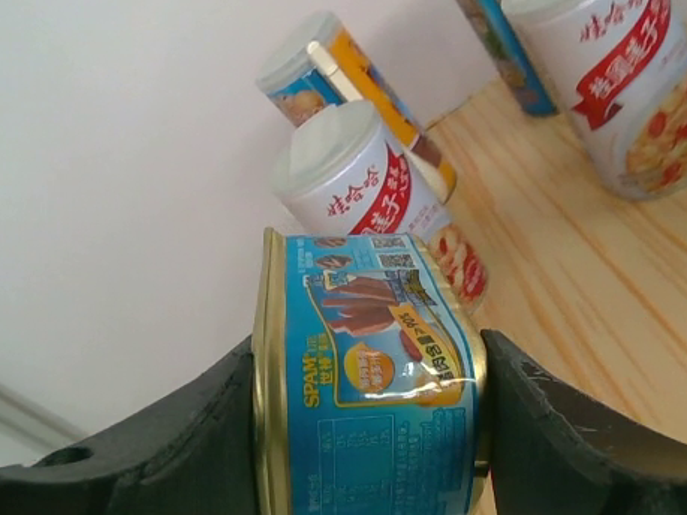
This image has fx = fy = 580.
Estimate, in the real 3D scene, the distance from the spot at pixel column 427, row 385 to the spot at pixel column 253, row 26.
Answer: 0.49 m.
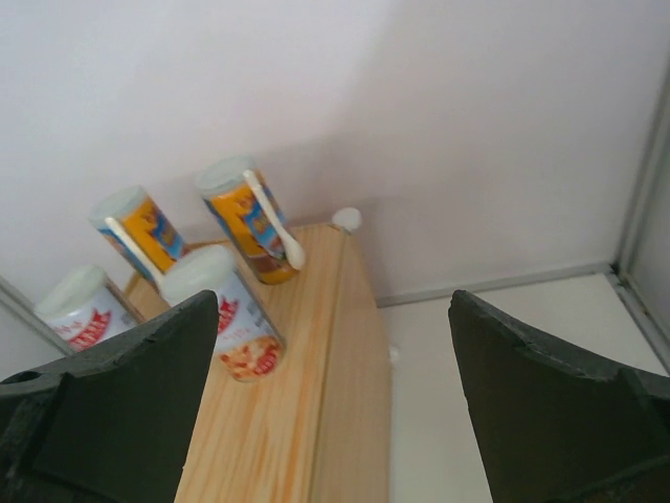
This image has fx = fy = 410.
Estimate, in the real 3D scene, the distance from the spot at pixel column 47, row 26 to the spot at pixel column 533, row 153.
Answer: 0.68 m.
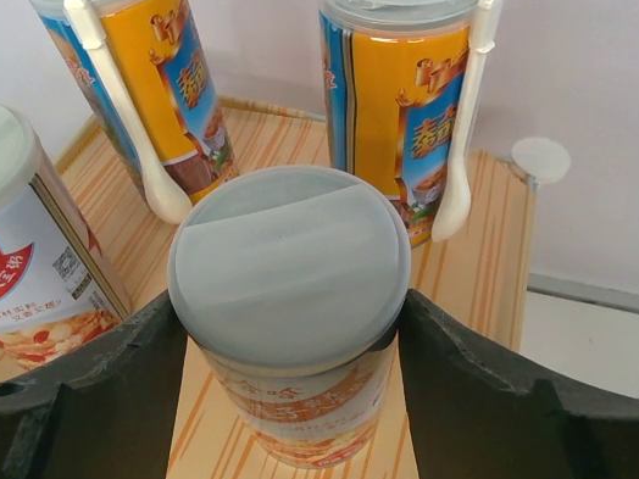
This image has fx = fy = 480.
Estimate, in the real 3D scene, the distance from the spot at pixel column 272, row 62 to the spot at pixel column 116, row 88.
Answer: 0.28 m.
